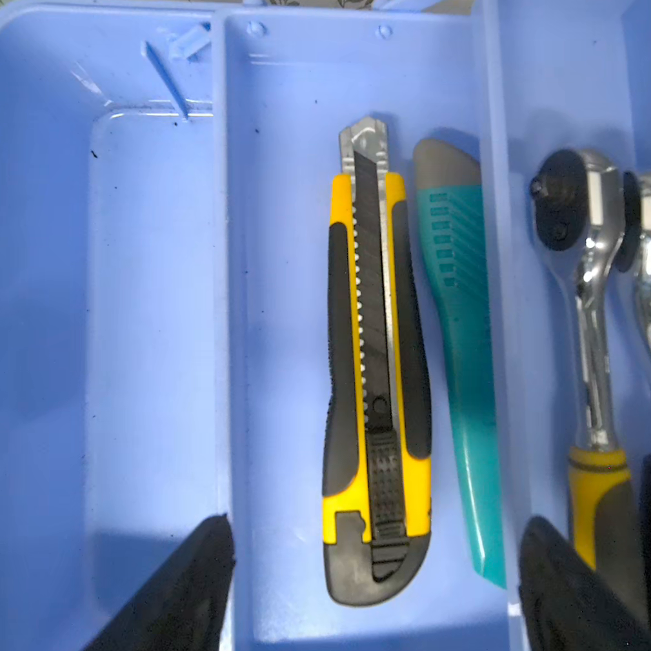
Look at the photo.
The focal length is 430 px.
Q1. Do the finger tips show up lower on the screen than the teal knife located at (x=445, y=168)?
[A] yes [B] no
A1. [A] yes

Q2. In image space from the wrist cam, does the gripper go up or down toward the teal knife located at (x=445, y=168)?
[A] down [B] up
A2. [B] up

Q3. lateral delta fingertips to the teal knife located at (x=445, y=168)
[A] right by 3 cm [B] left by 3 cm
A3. [A] right by 3 cm

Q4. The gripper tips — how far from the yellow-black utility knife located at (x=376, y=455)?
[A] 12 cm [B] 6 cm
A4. [B] 6 cm

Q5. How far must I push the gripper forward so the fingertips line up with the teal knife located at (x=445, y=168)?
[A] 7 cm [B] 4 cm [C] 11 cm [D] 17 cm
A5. [C] 11 cm

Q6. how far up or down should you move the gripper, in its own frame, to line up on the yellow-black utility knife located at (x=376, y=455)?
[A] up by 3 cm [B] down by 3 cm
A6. [B] down by 3 cm

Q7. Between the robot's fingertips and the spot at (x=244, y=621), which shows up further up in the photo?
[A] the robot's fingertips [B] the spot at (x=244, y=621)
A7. [A] the robot's fingertips

